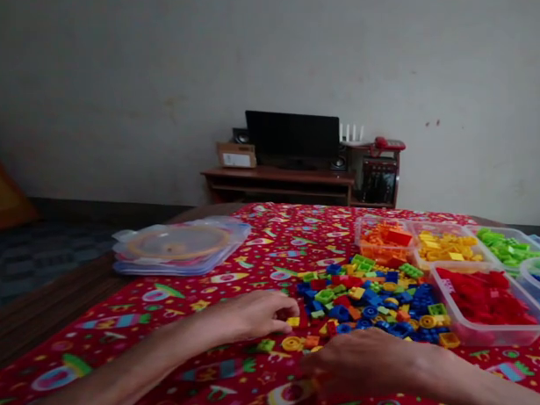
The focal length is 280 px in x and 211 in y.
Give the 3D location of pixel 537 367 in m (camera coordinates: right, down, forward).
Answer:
(0.290, 0.242, 0.193)

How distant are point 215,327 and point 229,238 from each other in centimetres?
31.8

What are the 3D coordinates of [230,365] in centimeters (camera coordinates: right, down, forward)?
(-4.9, 23.1, 29.3)

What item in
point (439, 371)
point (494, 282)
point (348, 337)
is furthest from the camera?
point (494, 282)

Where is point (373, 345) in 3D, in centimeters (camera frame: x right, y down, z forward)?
(7.5, 15.1, 18.8)

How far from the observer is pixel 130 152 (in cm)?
236.8

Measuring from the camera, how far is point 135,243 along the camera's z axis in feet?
1.861

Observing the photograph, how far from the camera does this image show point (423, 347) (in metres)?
0.170

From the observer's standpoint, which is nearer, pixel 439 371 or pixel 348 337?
pixel 439 371

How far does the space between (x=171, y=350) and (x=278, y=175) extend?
63.23 inches

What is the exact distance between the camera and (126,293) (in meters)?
0.474

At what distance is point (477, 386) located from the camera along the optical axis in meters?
0.127

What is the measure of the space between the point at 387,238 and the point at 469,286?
0.702ft

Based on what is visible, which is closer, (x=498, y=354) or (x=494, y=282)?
(x=498, y=354)

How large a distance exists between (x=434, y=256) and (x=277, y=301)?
307 mm

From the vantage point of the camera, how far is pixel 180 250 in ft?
1.774

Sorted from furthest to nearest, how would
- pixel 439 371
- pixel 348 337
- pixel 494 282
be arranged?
pixel 494 282
pixel 348 337
pixel 439 371

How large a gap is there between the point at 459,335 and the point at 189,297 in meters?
0.383

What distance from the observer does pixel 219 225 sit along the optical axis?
62.8 centimetres

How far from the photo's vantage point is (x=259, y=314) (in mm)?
289

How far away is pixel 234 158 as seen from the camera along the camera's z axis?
1745mm

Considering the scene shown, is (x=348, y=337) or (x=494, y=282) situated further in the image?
(x=494, y=282)

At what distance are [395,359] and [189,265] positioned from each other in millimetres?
407
